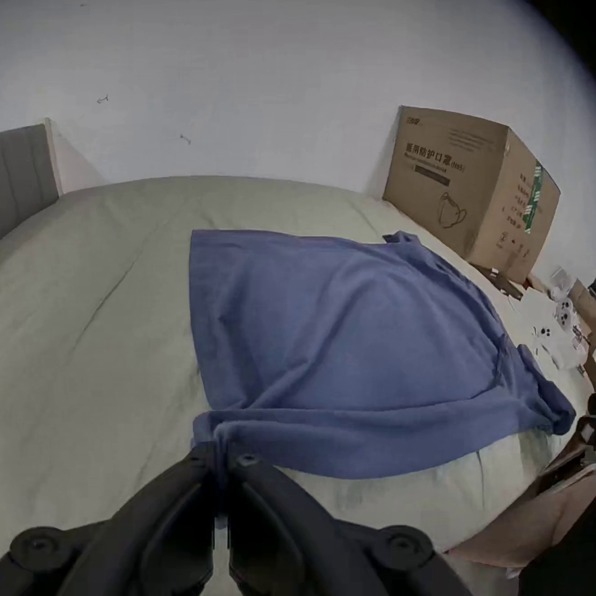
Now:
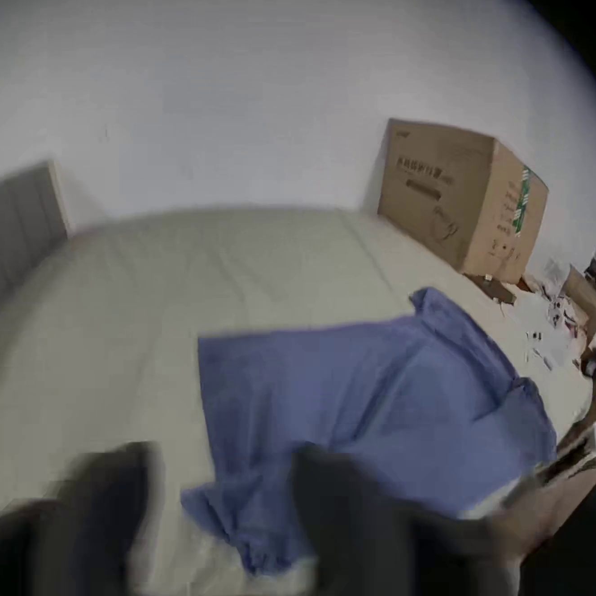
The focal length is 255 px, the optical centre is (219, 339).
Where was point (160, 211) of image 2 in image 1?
[156, 176]
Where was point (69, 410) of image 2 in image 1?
[13, 349]
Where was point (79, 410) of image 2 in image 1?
[22, 349]
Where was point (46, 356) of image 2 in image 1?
[7, 297]
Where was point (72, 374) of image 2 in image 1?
[27, 313]
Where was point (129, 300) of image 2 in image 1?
[103, 246]
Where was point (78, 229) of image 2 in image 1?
[70, 191]
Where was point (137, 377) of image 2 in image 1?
[91, 316]
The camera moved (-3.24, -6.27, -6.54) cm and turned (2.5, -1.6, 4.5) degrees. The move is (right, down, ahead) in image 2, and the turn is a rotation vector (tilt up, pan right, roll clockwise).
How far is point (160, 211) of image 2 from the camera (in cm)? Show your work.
Match in image 1: (156, 176)
Lens distortion: too large to triangulate
Estimated depth ≈ 102.9 cm
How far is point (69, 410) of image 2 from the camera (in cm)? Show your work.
Match in image 1: (13, 349)
Lens distortion: too large to triangulate
Estimated depth ≈ 33.6 cm
